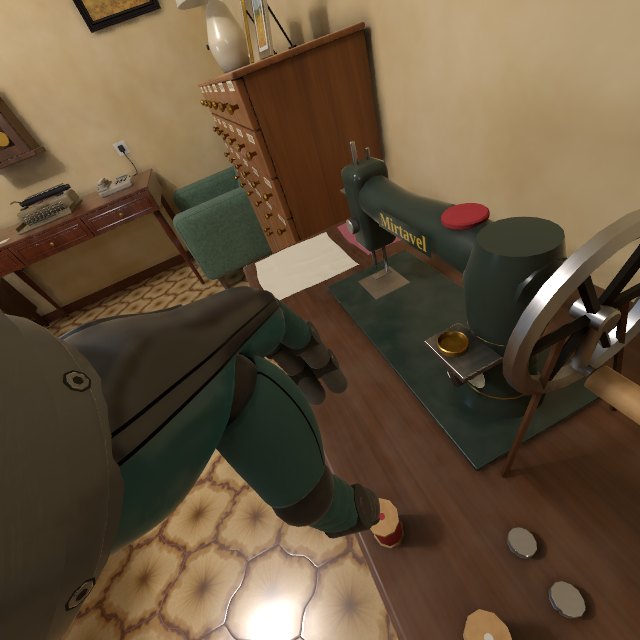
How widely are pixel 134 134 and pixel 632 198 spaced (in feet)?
9.20

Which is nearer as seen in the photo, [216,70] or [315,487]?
[315,487]

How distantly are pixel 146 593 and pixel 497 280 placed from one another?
139.0 centimetres

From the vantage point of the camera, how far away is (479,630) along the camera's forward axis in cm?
21.2

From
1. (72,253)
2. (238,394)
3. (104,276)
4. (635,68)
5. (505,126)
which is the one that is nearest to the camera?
(238,394)

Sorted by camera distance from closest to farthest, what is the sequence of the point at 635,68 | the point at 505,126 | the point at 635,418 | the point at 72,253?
1. the point at 635,418
2. the point at 635,68
3. the point at 505,126
4. the point at 72,253

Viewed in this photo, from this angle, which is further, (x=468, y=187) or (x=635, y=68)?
(x=468, y=187)

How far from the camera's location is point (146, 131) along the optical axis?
7.438 ft

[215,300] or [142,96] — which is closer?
[215,300]

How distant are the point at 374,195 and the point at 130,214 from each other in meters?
2.07

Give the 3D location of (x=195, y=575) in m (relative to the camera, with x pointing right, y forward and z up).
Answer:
(-0.404, 1.012, -0.829)

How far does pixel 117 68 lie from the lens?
6.689 feet

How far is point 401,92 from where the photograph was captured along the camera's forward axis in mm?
705

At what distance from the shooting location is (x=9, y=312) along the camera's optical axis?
7.631 ft

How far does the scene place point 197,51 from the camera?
213.4cm

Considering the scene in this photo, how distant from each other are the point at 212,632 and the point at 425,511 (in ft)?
3.31

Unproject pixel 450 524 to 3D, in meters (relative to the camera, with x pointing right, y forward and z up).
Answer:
(0.124, 0.296, -0.194)

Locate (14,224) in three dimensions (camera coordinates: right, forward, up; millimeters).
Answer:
(-2235, 2282, 699)

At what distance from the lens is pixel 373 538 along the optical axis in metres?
0.30

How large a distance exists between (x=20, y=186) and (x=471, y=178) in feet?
9.61

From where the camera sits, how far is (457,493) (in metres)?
0.31

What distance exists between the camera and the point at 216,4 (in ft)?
3.75

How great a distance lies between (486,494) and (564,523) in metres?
0.06
